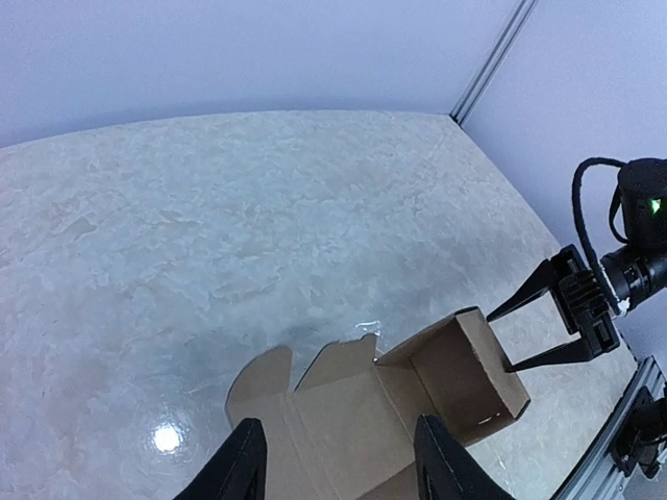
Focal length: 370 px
Looking down the gripper's axis, the fingertips are behind the brown cardboard box @ x=339, y=432 by 5.4 in.
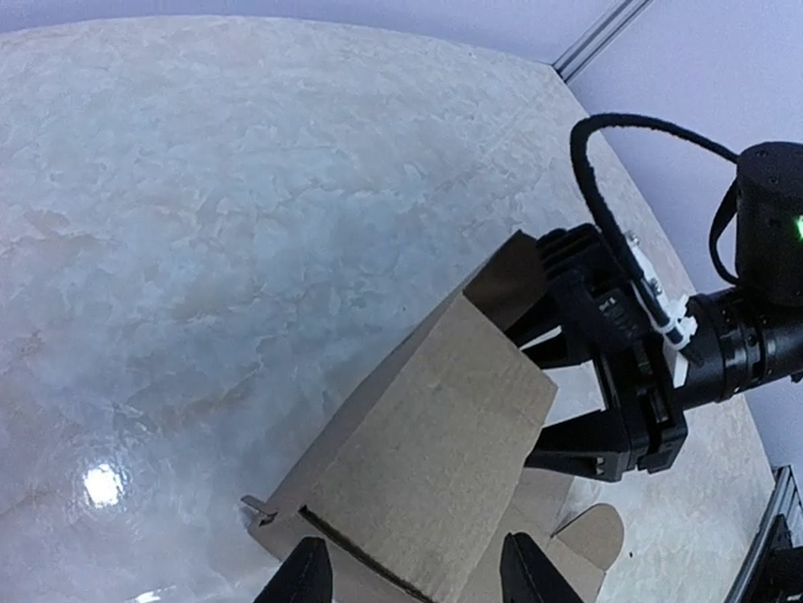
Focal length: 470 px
Looking down the gripper's axis, the fingertips are behind the brown cardboard box @ x=405, y=481 by 1.6 in.
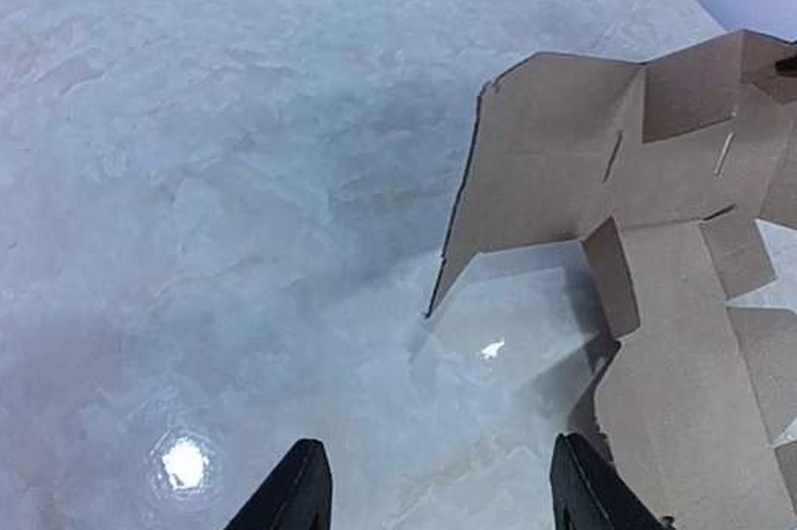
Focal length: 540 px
Looking down the gripper's axis, the fingertips are behind the brown cardboard box @ x=656, y=162 by 7.6 in.
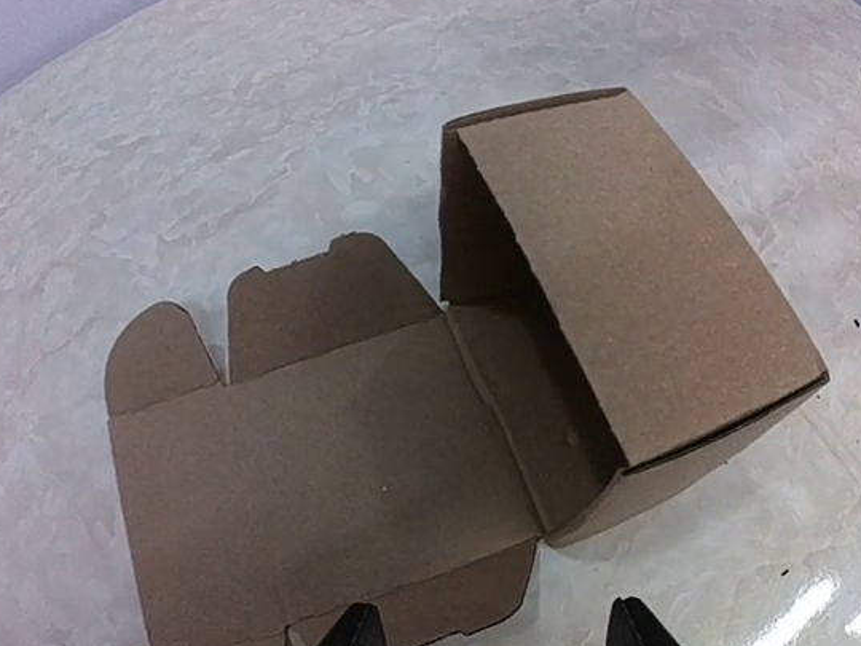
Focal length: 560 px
Looking down the gripper's axis, the fingertips are behind the brown cardboard box @ x=388, y=453 by 4.4 in.
